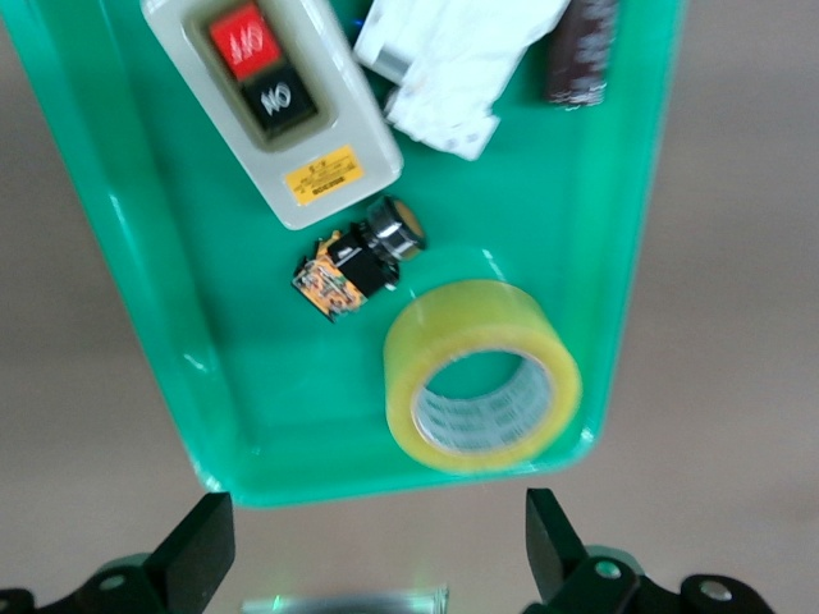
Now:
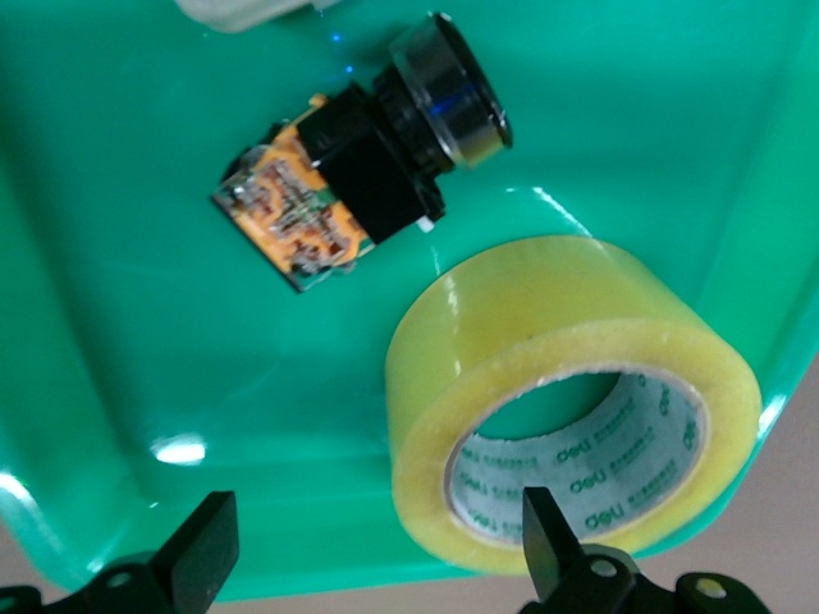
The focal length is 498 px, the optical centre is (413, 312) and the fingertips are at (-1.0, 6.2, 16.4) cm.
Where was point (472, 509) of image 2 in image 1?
[434, 433]
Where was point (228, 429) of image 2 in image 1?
[297, 400]
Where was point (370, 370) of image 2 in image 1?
[374, 359]
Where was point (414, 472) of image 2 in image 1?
[396, 407]
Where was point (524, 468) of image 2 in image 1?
[471, 414]
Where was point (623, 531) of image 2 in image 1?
[524, 445]
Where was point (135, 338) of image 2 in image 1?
[249, 353]
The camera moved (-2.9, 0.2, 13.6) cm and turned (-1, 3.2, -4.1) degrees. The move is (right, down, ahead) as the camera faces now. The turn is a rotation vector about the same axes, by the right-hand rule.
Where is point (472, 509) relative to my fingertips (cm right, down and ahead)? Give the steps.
Match in image 1: (434, 433)
Lens distortion: small
Corrected for the turn = (434, 433) rotated by (1, -3.2, 4.1) degrees = (398, 424)
Shift in y = 424 - 509 = -85 px
Pixels from centre = 424 - 312 = 112 px
Depth = (focal length * move down - pixels from centre * move ahead) / shift = (498 * 0.2 - 112 * 13.6) / (-85) = (99.6 - 1523.2) / (-85) = -1423.6 / (-85) = 16.7 cm
Right of the camera = (x - centre x) * depth / focal length = (472 - 413) * 16.7 / 498 = 2.0 cm
Down from the camera = (y - centre y) * depth / focal length = (509 - 312) * 16.7 / 498 = 6.6 cm
Offset = (right, down, depth) - fingertips = (2.0, 6.6, 16.7) - (-1.0, 6.2, 16.4) = (3.0, 0.4, 0.3) cm
Between the fingers? maybe
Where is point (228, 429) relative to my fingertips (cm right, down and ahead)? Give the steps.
Match in image 1: (297, 400)
Lens distortion: small
Corrected for the turn = (297, 400) rotated by (1, -3.2, 4.1) degrees = (262, 383)
Shift in y = 383 - 429 = -46 px
Pixels from centre = 383 - 312 = 71 px
Depth = (focal length * move down - pixels from centre * move ahead) / shift = (498 * 0.2 - 71 * 13.6) / (-46) = (99.6 - 965.6) / (-46) = -866 / (-46) = 18.8 cm
Right of the camera = (x - centre x) * depth / focal length = (228 - 413) * 18.8 / 498 = -7.0 cm
Down from the camera = (y - centre y) * depth / focal length = (429 - 312) * 18.8 / 498 = 4.4 cm
Offset = (right, down, depth) - fingertips = (-7.0, 4.4, 18.8) - (-1.0, 6.2, 16.4) = (-6.0, -1.8, 2.4) cm
Between the fingers? no
